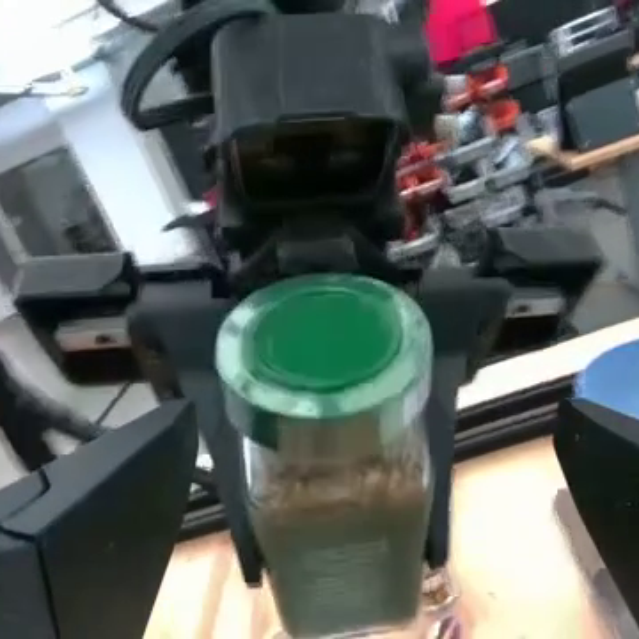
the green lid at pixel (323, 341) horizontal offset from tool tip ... 1 cm to the left
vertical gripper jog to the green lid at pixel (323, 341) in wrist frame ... 1 cm up
